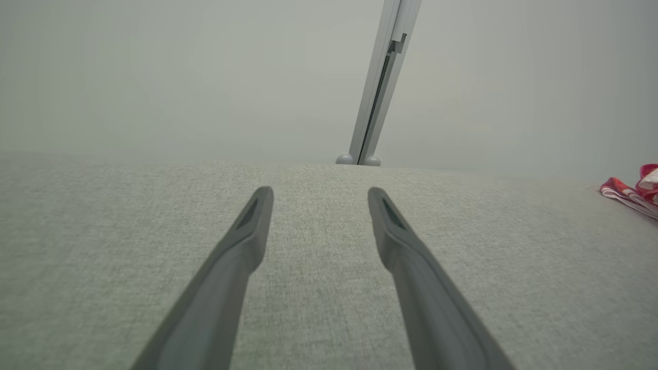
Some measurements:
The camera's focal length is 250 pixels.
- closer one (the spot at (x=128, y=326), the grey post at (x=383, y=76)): The spot at (x=128, y=326).
